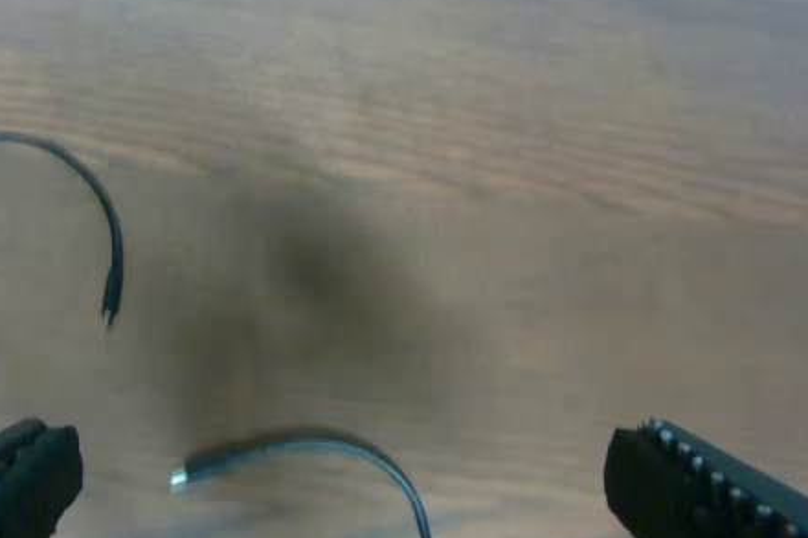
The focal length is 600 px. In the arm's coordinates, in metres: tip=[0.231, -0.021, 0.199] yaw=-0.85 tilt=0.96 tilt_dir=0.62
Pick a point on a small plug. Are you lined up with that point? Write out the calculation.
Small plug: at (182, 476)
Going straight down, the gripper lands at: (276, 529)
Offset right in the image ≈ -0.046 m
Offset up in the image ≈ 0.022 m
Image right, in the arm's axes = (cos(yaw), sin(yaw)) = (cos(-0.85), sin(-0.85)) = (0.660, -0.751)
Image up, in the arm's axes = (-sin(yaw), cos(yaw)) = (0.751, 0.660)
Move = offset right * image right + offset up * image up = -0.046 * (0.660, -0.751) + 0.022 * (0.751, 0.660) = (-0.014, 0.049) m
Goal = tip + move = (0.231, -0.021) + (-0.014, 0.049) = (0.217, 0.028) m
Length of the move = sqrt((-0.014)^2 + 0.049^2) = 0.051 m
Lined up (within 0.02 m)? 0.051 >= 0.02, so no
